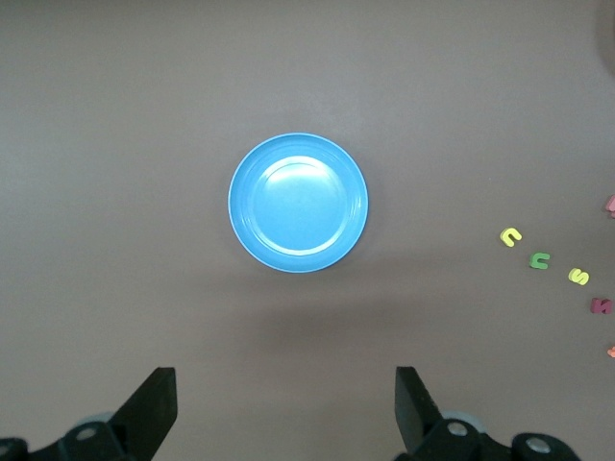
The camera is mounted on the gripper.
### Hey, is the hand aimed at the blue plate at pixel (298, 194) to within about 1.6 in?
No

